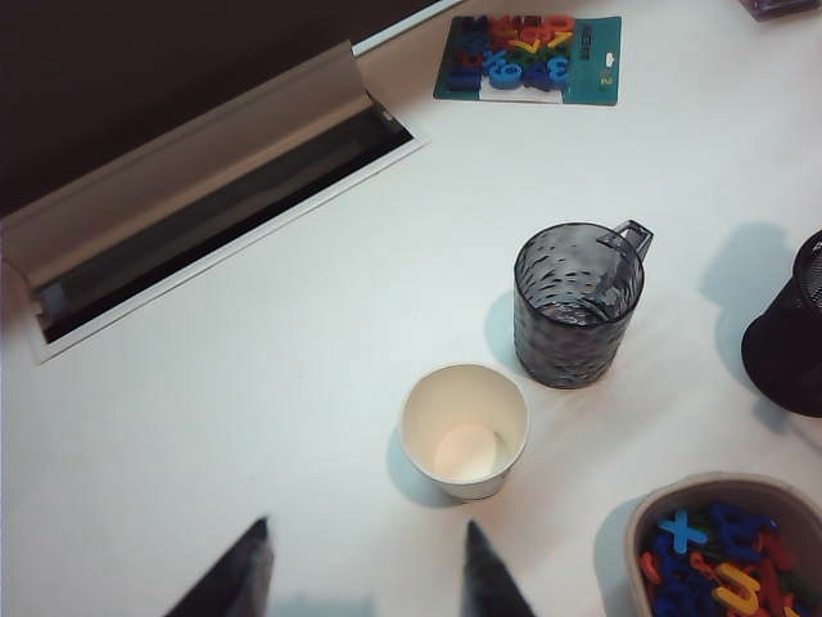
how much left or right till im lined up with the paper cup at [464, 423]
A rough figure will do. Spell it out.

four centimetres to the right

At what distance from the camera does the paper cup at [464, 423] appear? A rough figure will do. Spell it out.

forty-one centimetres

